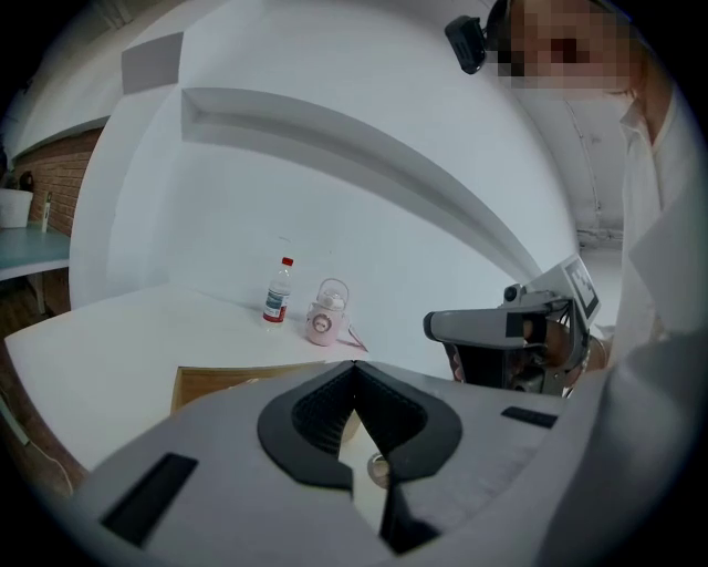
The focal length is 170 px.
[request] What's the camera depth reading for the spot at pixel (x=318, y=313)? I need it in centimeters.
[reply] 47cm
[request] Estimate the distance from the camera to the spot at pixel (x=407, y=239). I need it in centimeters.
[reply] 69cm
[request] I need to know if the spot at pixel (x=368, y=295) is closer than 100cm to the camera. True or false?
[reply] true
[request] Is the spot at pixel (x=252, y=260) located more distant from the camera compared to the spot at pixel (x=351, y=290)? True or false?
[reply] false
[request] Any idea how far the spot at pixel (x=368, y=295) is from the spot at pixel (x=407, y=239)? I need it in centimeters.
[reply] 29cm
[request] What is the distance between the camera and the spot at pixel (x=361, y=200)? I need it in centimeters.
[reply] 61cm
